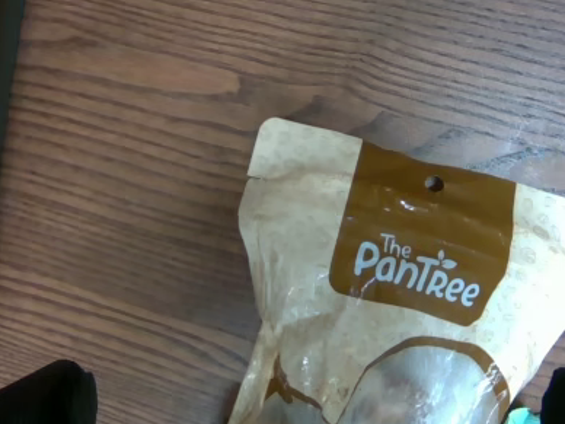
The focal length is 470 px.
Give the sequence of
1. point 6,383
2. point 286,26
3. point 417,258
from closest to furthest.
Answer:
point 417,258
point 286,26
point 6,383

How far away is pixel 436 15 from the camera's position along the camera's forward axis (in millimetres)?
200

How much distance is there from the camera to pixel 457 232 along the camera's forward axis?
0.182 meters

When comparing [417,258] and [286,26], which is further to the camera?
[286,26]

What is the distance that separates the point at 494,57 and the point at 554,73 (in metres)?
0.026

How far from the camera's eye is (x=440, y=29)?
0.657 ft

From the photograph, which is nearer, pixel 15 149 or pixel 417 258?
pixel 417 258

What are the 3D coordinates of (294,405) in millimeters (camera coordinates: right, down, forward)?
(5, 77, 186)

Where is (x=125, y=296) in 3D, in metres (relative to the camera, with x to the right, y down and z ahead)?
(-0.079, 0.043, 0.243)

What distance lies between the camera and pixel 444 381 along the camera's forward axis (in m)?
0.193

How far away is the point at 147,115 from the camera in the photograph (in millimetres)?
231

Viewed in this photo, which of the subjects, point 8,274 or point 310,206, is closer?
point 310,206

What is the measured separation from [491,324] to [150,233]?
0.532 feet

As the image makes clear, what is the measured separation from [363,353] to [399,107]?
10.6 cm

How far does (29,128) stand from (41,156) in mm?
15

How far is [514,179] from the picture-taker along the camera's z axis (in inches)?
7.86

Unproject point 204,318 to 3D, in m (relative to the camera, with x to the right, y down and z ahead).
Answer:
(-0.038, 0.053, 0.236)

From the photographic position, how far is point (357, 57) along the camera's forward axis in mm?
208

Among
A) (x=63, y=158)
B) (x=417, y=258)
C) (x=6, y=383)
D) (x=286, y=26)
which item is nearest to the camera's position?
(x=417, y=258)

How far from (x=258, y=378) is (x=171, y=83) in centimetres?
14.6

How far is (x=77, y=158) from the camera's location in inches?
9.45

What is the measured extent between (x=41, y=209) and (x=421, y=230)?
188 millimetres

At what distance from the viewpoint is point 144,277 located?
24.0cm
